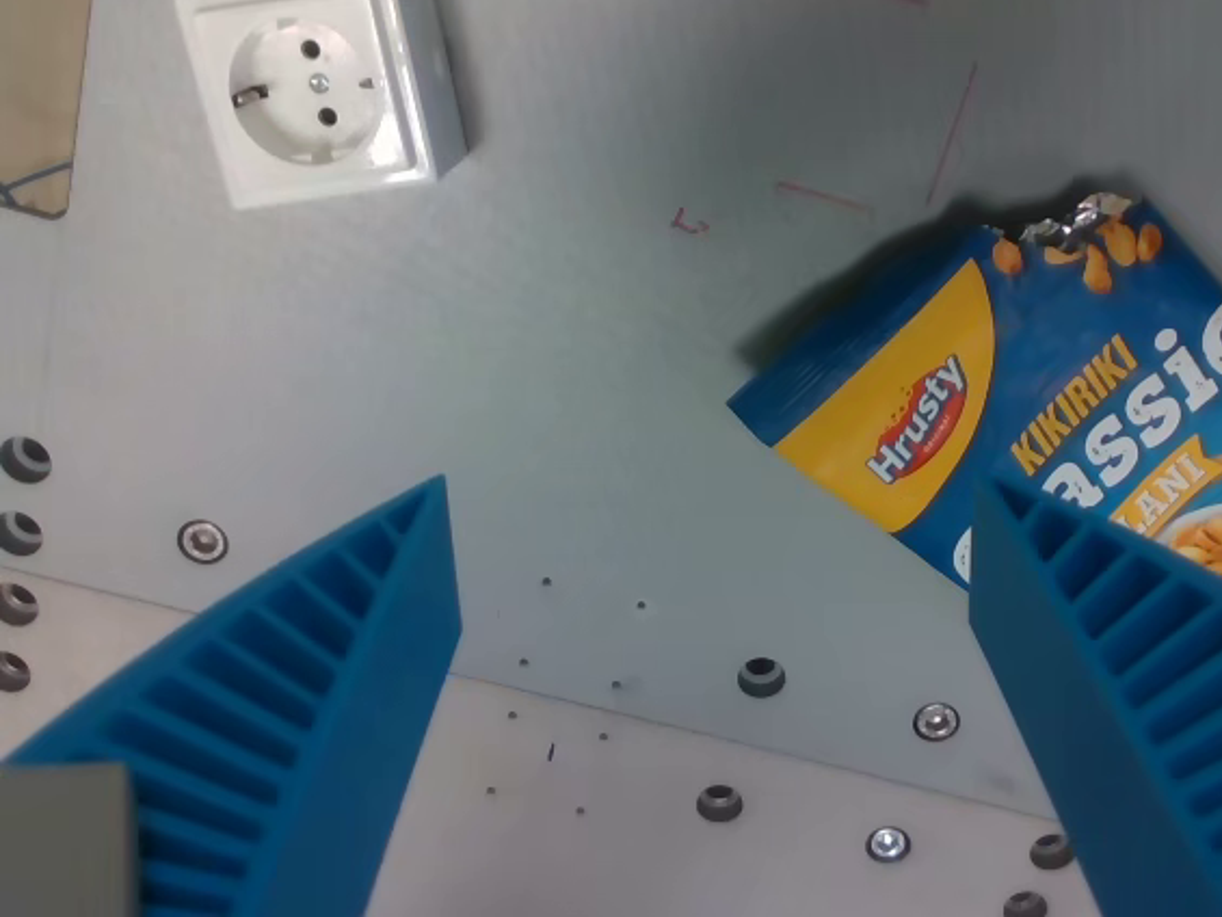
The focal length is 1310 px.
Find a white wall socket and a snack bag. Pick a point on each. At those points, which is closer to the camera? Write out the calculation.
White wall socket: at (319, 63), depth ≈ 37.4 cm
Snack bag: at (1069, 355), depth ≈ 42.0 cm
Compare the depths: 37.4 < 42.0
Answer: white wall socket
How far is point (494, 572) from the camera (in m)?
0.488
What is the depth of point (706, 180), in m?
0.426
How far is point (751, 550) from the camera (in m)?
0.485
